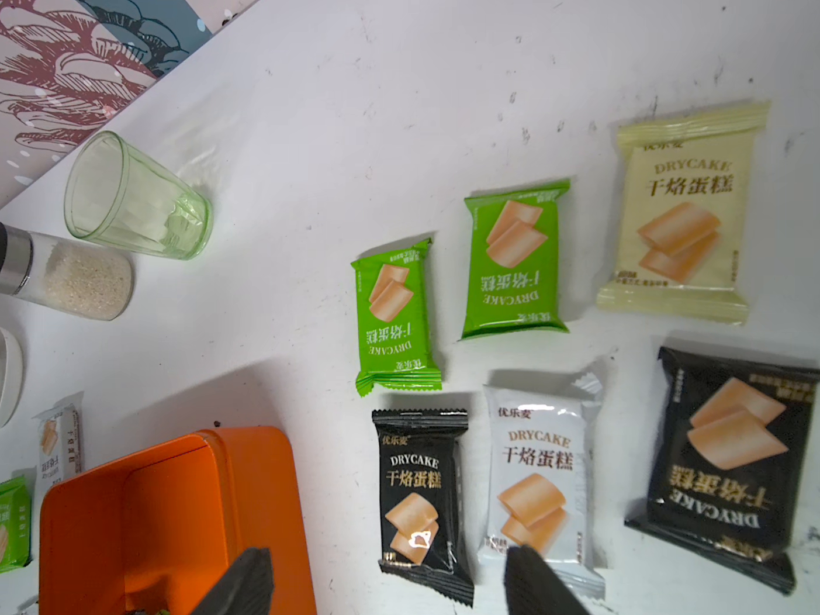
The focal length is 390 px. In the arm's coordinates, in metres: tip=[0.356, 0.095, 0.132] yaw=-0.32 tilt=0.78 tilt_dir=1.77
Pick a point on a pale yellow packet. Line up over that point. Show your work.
Pale yellow packet: at (688, 157)
Where the gripper would land: (484, 497)
Error right in the image ≈ 0.097 m
Error up in the image ≈ 0.140 m
Image right, in the arm's axes = (cos(yaw), sin(yaw)) = (cos(-0.32), sin(-0.32)) = (0.949, -0.315)
Image up, in the arm's axes = (-sin(yaw), cos(yaw)) = (0.315, 0.949)
Move = error right · image right + error up · image up = 0.097 · (0.949, -0.315) + 0.140 · (0.315, 0.949) = (0.136, 0.102) m
New position = tip + move = (0.356, 0.095) + (0.136, 0.102) = (0.492, 0.197) m
Length of the move = √(0.136² + 0.102²) = 0.170 m
Lined up already (within 0.02 m)? 0.170 ≥ 0.02, so no
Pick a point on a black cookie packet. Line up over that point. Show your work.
Black cookie packet: at (723, 486)
Where the gripper would land: (484, 497)
Error right in the image ≈ 0.093 m
Error up in the image ≈ 0.011 m
Image right, in the arm's axes = (cos(yaw), sin(yaw)) = (cos(-0.32), sin(-0.32)) = (0.949, -0.315)
Image up, in the arm's axes = (-sin(yaw), cos(yaw)) = (0.315, 0.949)
Move = error right · image right + error up · image up = 0.093 · (0.949, -0.315) + 0.011 · (0.315, 0.949) = (0.092, -0.019) m
New position = tip + move = (0.356, 0.095) + (0.092, -0.019) = (0.448, 0.076) m
Length of the move = √(0.092² + (-0.019)²) = 0.094 m
Lined up already (within 0.02 m)? 0.094 ≥ 0.02, so no
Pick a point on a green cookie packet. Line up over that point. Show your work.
Green cookie packet: at (513, 269)
Where the gripper would land: (484, 497)
Error right in the image ≈ 0.020 m
Error up in the image ≈ 0.105 m
Image right, in the arm's axes = (cos(yaw), sin(yaw)) = (cos(-0.32), sin(-0.32)) = (0.949, -0.315)
Image up, in the arm's axes = (-sin(yaw), cos(yaw)) = (0.315, 0.949)
Move = error right · image right + error up · image up = 0.020 · (0.949, -0.315) + 0.105 · (0.315, 0.949) = (0.052, 0.093) m
New position = tip + move = (0.356, 0.095) + (0.052, 0.093) = (0.408, 0.188) m
Length of the move = √(0.052² + 0.093²) = 0.107 m
Lined up already (within 0.02 m)? 0.107 ≥ 0.02, so no
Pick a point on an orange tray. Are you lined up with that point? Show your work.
Orange tray: at (146, 527)
Where the gripper would land: (484, 497)
Error right in the image ≈ -0.270 m
Error up in the image ≈ -0.043 m
Image right, in the arm's axes = (cos(yaw), sin(yaw)) = (cos(-0.32), sin(-0.32)) = (0.949, -0.315)
Image up, in the arm's axes = (-sin(yaw), cos(yaw)) = (0.315, 0.949)
Move = error right · image right + error up · image up = -0.270 · (0.949, -0.315) + (-0.043) · (0.315, 0.949) = (-0.270, 0.044) m
New position = tip + move = (0.356, 0.095) + (-0.270, 0.044) = (0.086, 0.139) m
Length of the move = √((-0.270)² + 0.044²) = 0.274 m
Lined up (within 0.02 m)? 0.274 ≥ 0.02, so no
